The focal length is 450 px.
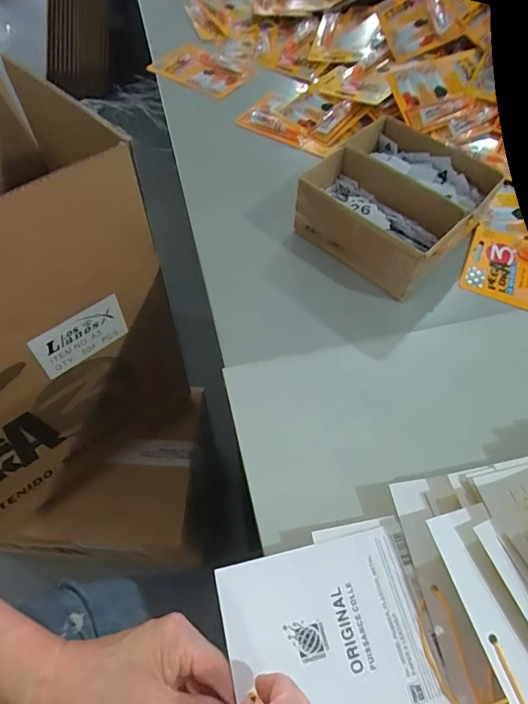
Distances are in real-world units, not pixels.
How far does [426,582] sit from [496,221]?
1.402 feet

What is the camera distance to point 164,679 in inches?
10.90

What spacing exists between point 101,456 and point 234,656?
1.739 ft

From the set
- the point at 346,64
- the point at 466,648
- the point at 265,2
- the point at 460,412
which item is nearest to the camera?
the point at 466,648

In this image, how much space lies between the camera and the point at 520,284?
0.50m

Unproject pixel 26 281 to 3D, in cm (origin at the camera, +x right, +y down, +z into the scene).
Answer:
(-24.4, -7.3, 45.9)

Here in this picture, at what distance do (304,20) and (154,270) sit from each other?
1.659ft

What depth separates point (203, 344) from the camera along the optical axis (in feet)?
4.61

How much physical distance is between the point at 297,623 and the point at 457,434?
0.697ft

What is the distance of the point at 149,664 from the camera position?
0.910 feet

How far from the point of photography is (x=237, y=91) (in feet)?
2.18

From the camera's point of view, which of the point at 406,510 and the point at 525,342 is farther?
the point at 525,342

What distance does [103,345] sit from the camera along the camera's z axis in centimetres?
59.6

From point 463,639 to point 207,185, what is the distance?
575mm

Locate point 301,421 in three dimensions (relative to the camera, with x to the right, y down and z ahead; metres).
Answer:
(0.035, 0.065, 0.418)

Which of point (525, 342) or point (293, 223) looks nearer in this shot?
point (525, 342)

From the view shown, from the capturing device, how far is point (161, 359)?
82.3cm

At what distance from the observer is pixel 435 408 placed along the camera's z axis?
418mm

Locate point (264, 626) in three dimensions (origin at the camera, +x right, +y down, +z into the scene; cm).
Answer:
(0.0, 18.6, 30.3)

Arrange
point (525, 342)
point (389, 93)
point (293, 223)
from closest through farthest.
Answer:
point (525, 342), point (293, 223), point (389, 93)

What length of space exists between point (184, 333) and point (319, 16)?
88.0cm

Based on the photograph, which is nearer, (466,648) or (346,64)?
(466,648)

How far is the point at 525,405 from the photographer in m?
0.42
